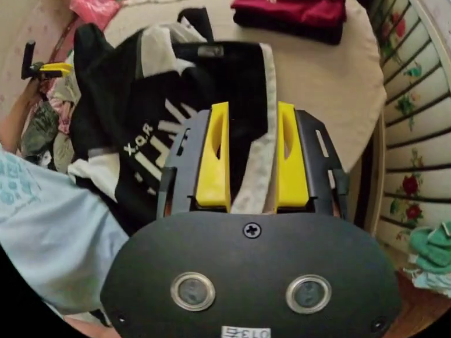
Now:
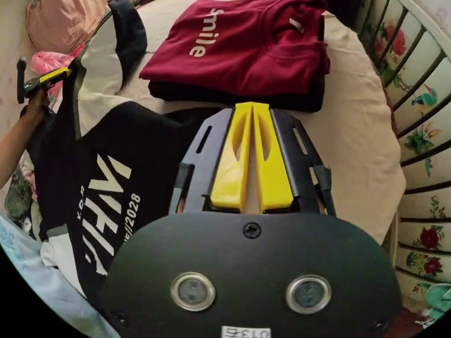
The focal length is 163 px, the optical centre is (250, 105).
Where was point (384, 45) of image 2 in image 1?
[389, 27]
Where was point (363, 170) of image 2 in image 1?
[361, 80]
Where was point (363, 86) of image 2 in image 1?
[364, 40]
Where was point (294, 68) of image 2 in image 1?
[330, 15]
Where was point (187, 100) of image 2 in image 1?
[257, 28]
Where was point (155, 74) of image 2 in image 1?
[242, 5]
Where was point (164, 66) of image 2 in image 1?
[249, 2]
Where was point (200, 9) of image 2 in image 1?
out of view
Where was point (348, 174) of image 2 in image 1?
[352, 79]
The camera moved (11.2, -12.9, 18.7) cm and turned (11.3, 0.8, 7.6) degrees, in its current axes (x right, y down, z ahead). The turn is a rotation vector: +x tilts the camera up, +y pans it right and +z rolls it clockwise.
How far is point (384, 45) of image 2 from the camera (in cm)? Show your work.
Match in image 1: (389, 27)
Lens distortion: too large to triangulate
Depth: about 59.6 cm
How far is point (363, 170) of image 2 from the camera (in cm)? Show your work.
Match in image 1: (361, 80)
Lens distortion: too large to triangulate
Depth: about 20.3 cm
